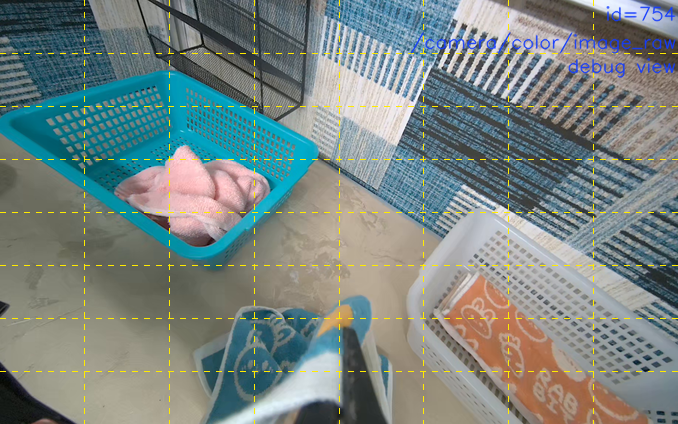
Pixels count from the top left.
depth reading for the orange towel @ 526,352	372 millimetres.
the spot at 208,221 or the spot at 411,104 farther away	The spot at 411,104.
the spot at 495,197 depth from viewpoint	445 millimetres.
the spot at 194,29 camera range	604 millimetres.
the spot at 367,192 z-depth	545 millimetres.
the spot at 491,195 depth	448 millimetres.
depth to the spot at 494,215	418 millimetres.
